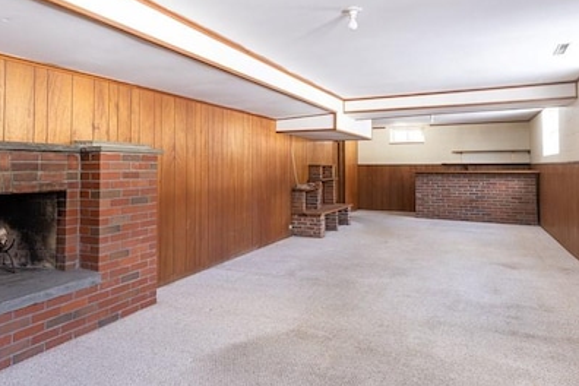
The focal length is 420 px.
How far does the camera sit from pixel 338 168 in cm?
1015

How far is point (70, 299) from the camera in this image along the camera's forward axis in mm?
2626

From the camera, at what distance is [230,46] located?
11.1 feet

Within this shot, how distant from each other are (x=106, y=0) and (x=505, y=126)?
1008cm

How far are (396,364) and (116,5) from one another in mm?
2571

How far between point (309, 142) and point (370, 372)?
597 centimetres

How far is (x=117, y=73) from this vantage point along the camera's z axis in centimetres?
332

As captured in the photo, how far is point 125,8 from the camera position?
2.39 meters

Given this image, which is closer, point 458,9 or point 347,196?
point 458,9

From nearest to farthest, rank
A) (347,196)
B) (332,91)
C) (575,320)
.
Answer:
(575,320) → (332,91) → (347,196)

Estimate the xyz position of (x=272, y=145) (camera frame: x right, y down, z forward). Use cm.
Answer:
(-29, -72, 653)

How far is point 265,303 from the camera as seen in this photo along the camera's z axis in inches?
136

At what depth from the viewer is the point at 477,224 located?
8.80 metres

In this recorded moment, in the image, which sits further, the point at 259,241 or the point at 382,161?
the point at 382,161

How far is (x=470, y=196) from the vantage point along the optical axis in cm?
954

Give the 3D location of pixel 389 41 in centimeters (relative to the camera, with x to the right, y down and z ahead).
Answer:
(79, -121, 353)

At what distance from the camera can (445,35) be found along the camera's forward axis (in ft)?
11.3

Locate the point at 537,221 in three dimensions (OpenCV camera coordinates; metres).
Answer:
(4.85, 0.59, 8.75)

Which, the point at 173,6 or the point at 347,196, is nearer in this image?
the point at 173,6

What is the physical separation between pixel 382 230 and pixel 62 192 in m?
6.01

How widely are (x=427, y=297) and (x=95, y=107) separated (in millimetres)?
3233

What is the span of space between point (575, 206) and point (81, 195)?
5655mm

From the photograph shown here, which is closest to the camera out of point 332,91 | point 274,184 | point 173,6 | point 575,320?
point 173,6
